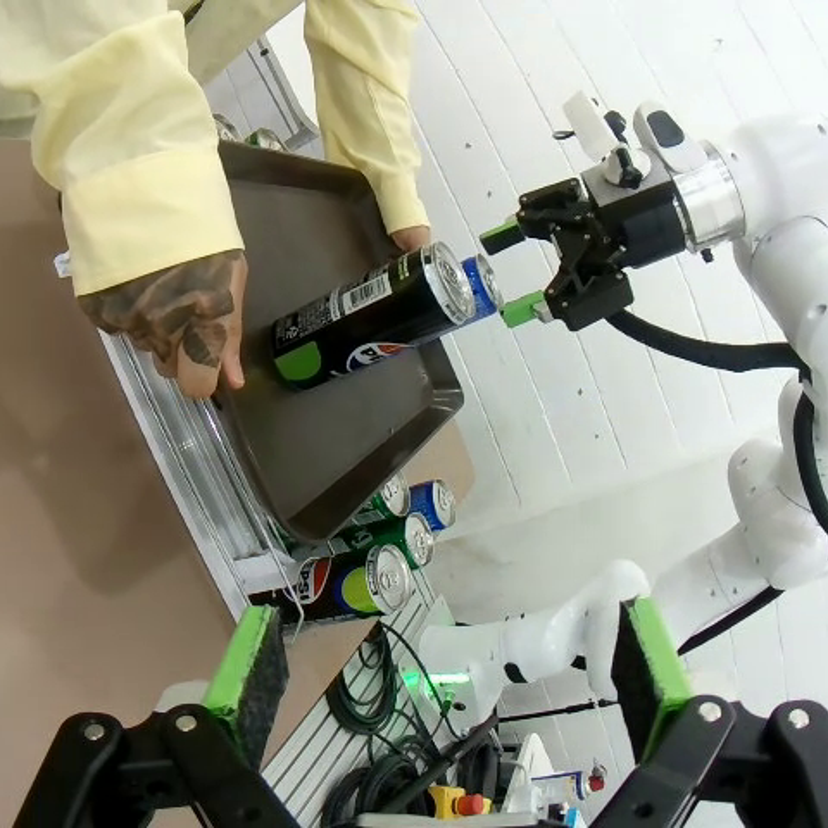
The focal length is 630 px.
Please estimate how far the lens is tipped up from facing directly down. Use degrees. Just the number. 65
